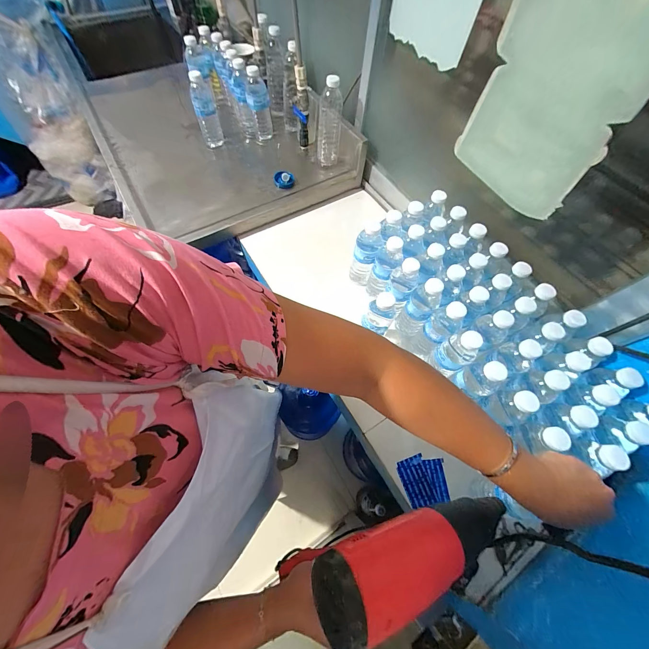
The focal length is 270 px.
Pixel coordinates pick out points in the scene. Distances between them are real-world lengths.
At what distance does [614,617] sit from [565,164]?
61.4cm

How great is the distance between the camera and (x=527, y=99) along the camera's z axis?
443 mm

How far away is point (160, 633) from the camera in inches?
8.80

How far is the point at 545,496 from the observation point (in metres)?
0.290

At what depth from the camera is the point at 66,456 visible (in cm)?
15.0

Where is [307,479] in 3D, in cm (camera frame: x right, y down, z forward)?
(-7.3, 68.6, 121.3)

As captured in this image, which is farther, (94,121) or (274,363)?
(94,121)

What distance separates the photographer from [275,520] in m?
1.144

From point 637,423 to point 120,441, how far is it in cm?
63.7

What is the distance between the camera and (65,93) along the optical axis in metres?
1.454

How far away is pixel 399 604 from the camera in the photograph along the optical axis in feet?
0.827

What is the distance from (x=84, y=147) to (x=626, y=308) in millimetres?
2426

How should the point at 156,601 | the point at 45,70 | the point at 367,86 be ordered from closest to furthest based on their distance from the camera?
the point at 156,601 → the point at 367,86 → the point at 45,70

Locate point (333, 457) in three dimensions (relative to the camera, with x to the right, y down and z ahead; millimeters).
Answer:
(41, 593, 1217)

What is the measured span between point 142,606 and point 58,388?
179 mm

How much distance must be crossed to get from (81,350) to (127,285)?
1.70 inches

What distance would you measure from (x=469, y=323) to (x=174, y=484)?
51.7 cm

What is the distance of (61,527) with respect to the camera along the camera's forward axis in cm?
15.4

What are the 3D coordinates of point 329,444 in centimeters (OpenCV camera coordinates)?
(2.1, 54.4, 124.3)

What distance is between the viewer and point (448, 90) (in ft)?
2.488

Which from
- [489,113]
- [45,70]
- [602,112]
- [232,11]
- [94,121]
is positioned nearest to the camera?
[602,112]

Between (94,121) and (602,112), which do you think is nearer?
(602,112)
